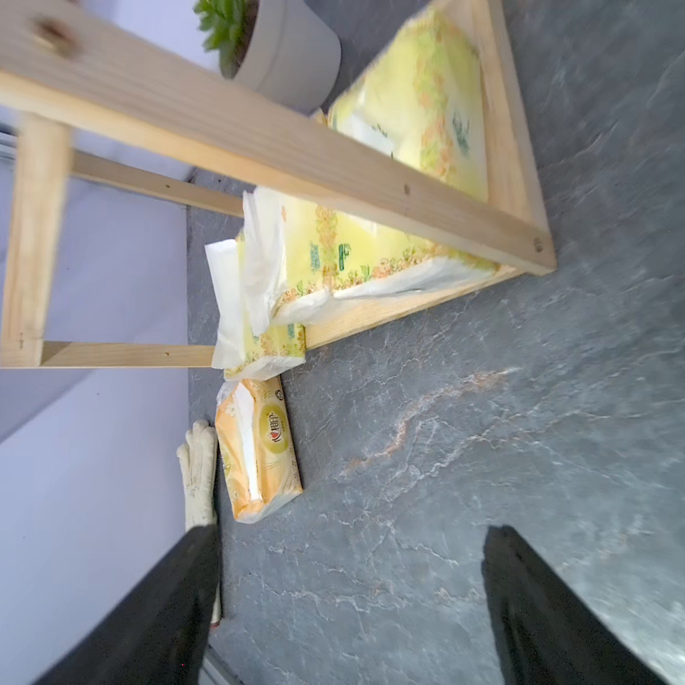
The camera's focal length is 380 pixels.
Move the jaws to point at the small succulent: how far each way?
Options: right: 10.3cm / down: 15.8cm | right: 10.3cm / up: 15.8cm | left: 10.3cm / down: 15.8cm | left: 10.3cm / up: 15.8cm
Answer: left: 10.3cm / up: 15.8cm
Please state the horizontal and vertical adjustment that aligns the gripper's axis with the potted plant.
Options: right: 5.9cm / down: 13.3cm | right: 5.9cm / up: 13.3cm | left: 5.9cm / up: 13.3cm | left: 5.9cm / down: 13.3cm
Answer: left: 5.9cm / up: 13.3cm
gripper pushed 51cm where it points... still short of the potted plant?
Options: Yes | No
Answer: No
